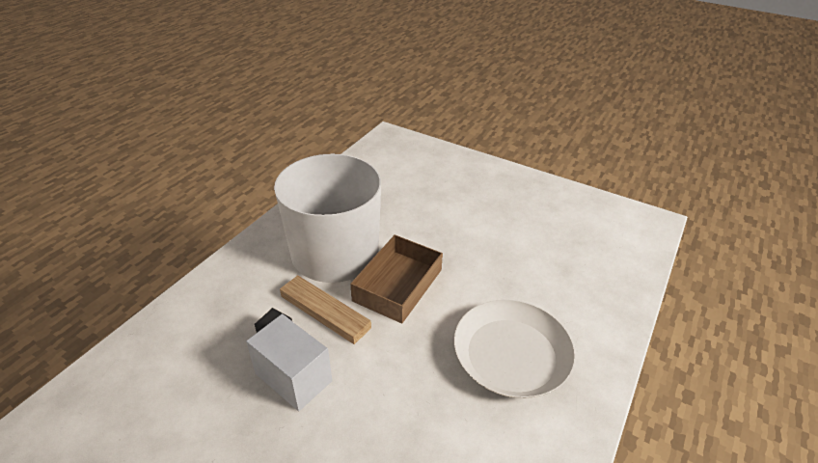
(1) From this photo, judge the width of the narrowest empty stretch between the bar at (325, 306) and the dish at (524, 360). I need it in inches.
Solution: 4 inches
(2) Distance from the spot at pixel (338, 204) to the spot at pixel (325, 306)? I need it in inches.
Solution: 7 inches
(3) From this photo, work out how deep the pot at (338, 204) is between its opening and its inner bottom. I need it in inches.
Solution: 5 inches
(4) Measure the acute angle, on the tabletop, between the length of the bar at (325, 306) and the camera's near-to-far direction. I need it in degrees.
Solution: 54°
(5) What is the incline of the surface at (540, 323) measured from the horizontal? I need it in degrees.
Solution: 40°
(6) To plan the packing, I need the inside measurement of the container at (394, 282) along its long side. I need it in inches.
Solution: 4 inches
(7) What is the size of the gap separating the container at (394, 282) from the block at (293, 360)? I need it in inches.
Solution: 4 inches
